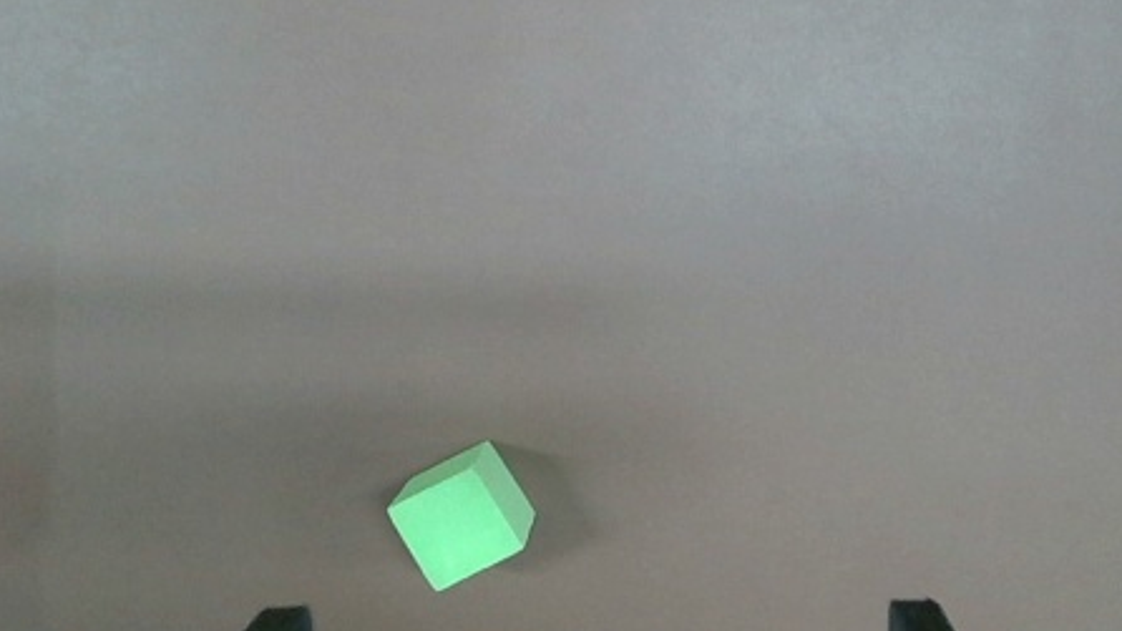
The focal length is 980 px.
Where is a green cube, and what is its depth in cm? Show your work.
Pixel: (459, 514)
Endpoints: (408, 546), (516, 487)
Size in the image = √((516 − 408)² + (546 − 487)²) = 123 px
Physical size ≈ 7.2 cm
Distance from the camera = focal length × physical size / size in the image = 980 × 7.2 / 123 = 57.4 cm
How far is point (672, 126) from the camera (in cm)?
61.2
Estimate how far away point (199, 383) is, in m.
0.629
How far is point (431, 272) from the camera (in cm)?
62.1
